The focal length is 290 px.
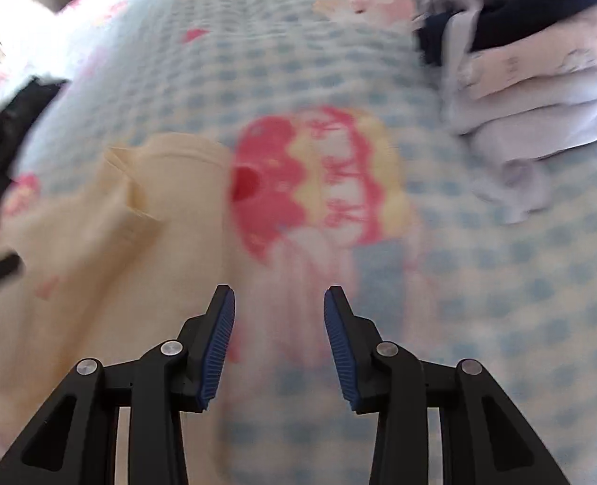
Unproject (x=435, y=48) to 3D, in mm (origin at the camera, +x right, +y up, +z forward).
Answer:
(105, 139, 160)

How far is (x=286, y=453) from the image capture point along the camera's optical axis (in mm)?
118

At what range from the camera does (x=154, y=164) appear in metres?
0.14

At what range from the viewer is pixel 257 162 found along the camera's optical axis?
19.6 cm

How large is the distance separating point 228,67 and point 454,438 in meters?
0.31

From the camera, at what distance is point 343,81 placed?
0.699 ft

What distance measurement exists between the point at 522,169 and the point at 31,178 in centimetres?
50.0

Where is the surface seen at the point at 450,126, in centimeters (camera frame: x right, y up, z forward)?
(12.2, 8.8, 19.2)

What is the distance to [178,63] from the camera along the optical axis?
259mm

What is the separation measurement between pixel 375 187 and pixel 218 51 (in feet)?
0.75

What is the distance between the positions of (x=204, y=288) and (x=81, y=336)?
8.2cm

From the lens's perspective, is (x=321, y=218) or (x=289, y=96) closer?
(x=321, y=218)

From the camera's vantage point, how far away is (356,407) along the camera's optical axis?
2.64 inches

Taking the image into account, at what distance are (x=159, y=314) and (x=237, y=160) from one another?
0.397ft

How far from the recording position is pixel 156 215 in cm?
13.8

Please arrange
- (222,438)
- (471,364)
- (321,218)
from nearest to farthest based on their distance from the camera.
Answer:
(471,364) → (222,438) → (321,218)

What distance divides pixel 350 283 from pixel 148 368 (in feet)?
0.36

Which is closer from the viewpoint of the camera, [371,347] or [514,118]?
[371,347]

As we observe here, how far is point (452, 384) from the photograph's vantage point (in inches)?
2.67

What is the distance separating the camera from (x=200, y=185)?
0.15 meters

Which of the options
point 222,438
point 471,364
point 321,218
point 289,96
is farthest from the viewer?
point 289,96

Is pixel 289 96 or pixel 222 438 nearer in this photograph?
pixel 222 438

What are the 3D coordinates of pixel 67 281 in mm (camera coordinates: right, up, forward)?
(-123, -24, 118)
